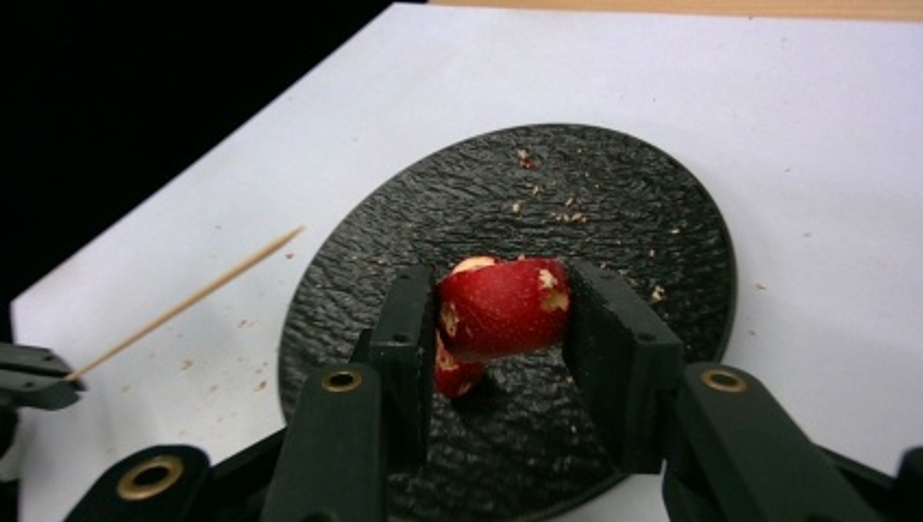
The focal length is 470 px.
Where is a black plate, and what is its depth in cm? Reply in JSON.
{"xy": [564, 190], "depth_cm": 23.9}
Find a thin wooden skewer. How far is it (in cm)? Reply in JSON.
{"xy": [264, 253], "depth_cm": 33.8}
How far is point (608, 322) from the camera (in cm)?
8.1
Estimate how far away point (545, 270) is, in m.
0.095
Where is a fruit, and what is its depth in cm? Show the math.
Pixel: (503, 299)
Endpoints: (440, 308), (569, 308)
Size in the image = 569 − 440 = 129 px
True size ≈ 2.6 cm
Depth = focal length × true size / size in the image = 470 × 2.6 / 129 = 9.5 cm
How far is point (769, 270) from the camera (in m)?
0.186
